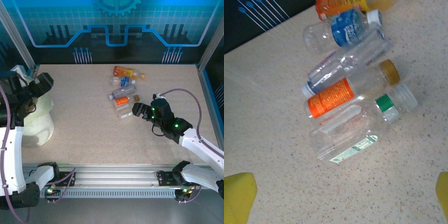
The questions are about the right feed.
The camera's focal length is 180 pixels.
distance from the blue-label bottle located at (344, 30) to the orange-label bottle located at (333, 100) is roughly 14.4 cm
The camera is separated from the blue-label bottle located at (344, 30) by 33.7 cm.
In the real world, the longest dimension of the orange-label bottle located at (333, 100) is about 7.6 cm.
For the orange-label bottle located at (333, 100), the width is 3.5 cm.
